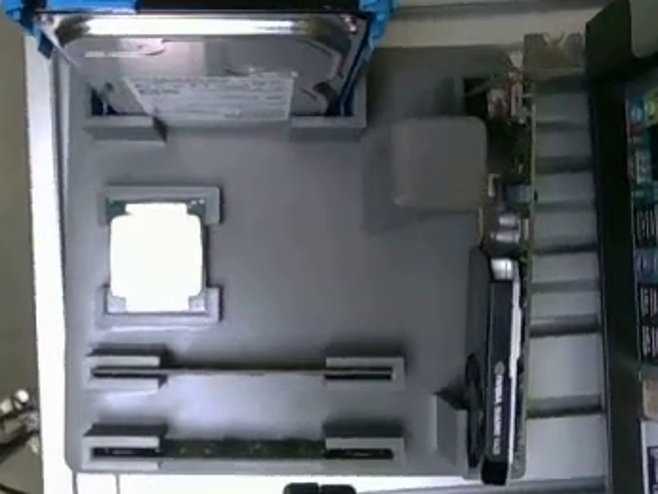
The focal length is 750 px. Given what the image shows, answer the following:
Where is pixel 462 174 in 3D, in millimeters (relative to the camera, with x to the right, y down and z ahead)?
(40, -22, 231)

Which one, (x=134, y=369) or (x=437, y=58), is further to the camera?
(x=437, y=58)

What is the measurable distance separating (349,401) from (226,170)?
12.6 cm

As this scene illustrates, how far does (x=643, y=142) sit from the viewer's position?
352 mm

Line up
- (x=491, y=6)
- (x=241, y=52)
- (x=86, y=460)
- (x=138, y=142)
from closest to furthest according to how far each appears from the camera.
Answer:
1. (x=241, y=52)
2. (x=86, y=460)
3. (x=138, y=142)
4. (x=491, y=6)

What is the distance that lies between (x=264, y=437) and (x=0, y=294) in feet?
3.087

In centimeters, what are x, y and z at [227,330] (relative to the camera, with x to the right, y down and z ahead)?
(-4.9, 4.0, 36.0)

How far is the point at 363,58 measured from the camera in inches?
10.49

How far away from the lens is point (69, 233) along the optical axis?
35.6 cm

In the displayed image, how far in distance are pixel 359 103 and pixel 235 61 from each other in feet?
0.310

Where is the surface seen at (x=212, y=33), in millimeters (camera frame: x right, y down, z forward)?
(-35, -64, 222)

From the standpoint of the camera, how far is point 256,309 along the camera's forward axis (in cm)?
36.2

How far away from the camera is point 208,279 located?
1.182 feet

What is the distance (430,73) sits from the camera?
375 mm

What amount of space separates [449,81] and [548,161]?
0.063 m

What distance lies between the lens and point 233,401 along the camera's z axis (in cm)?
35.9

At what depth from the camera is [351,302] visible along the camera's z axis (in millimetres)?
366

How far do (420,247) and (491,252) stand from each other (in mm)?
67

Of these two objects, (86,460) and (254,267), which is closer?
(86,460)

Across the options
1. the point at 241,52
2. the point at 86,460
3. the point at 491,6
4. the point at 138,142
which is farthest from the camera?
the point at 491,6

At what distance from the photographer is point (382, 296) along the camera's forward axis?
0.367 m

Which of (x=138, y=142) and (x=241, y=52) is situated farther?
(x=138, y=142)

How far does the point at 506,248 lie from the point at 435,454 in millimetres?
120
